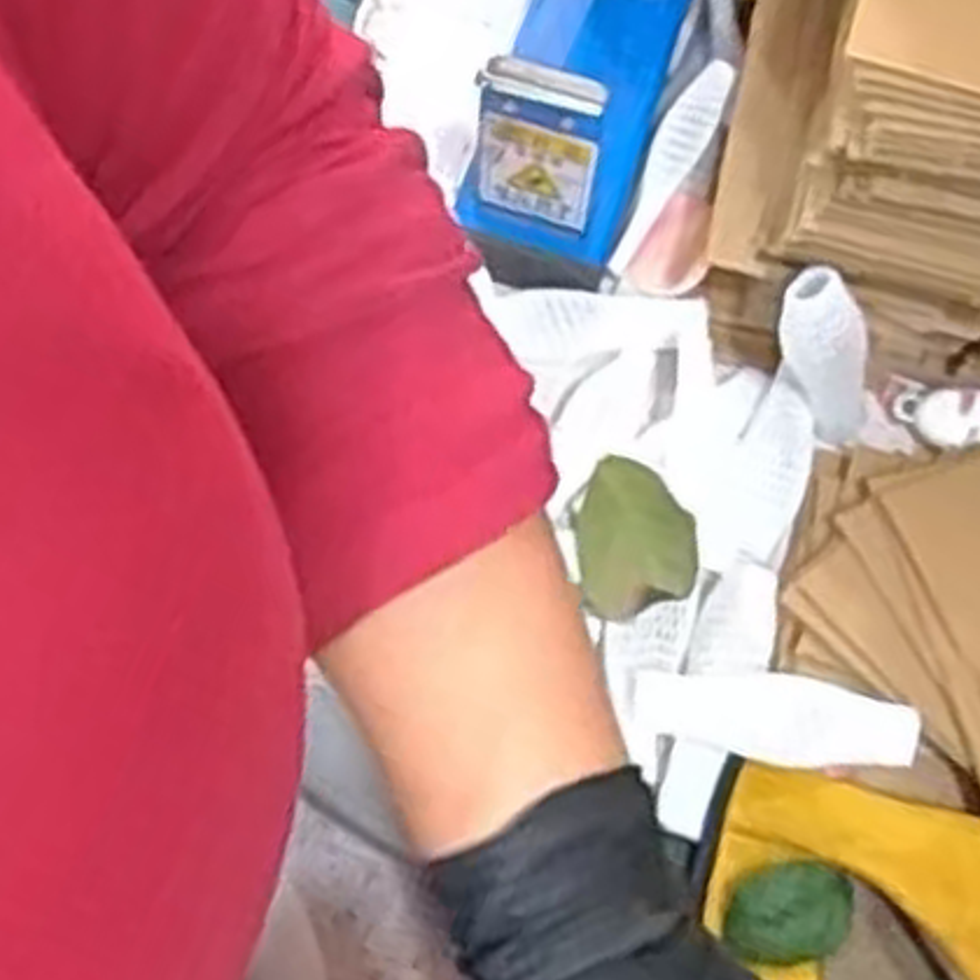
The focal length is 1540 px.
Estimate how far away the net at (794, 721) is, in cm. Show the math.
Edges: (632, 701), (920, 738)
Physical span ≈ 9.3 cm
Apparent span = √((920 − 632)² + (738 − 701)²) = 290 px
Distance = focal length × physical span ÷ apparent span = 1540 × 9.3 ÷ 290 = 49.4 cm
